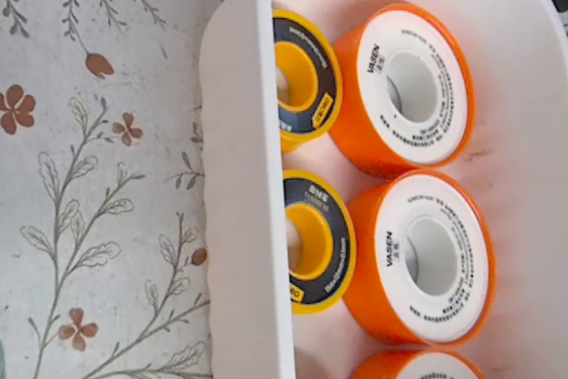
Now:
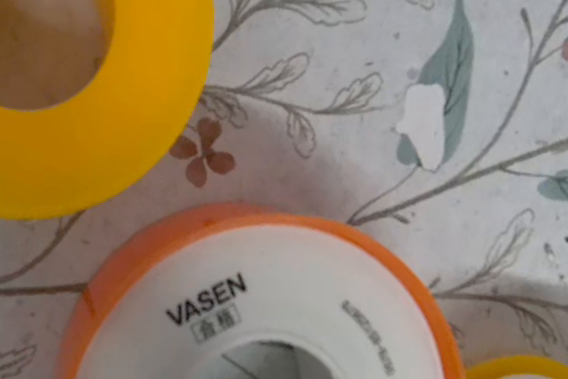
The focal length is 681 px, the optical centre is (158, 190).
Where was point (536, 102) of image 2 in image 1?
[49, 369]
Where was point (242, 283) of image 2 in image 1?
out of view
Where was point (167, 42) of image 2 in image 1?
out of view
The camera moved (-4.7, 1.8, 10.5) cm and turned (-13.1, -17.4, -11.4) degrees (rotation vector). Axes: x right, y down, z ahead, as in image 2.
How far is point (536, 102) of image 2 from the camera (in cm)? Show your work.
Match in image 1: (49, 369)
Lens distortion: small, but non-square pixels can throw off triangulation
Depth ≈ 13.8 cm
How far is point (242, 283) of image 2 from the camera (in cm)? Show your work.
Match in image 1: out of view, so can't triangulate
Depth ≈ 10.8 cm
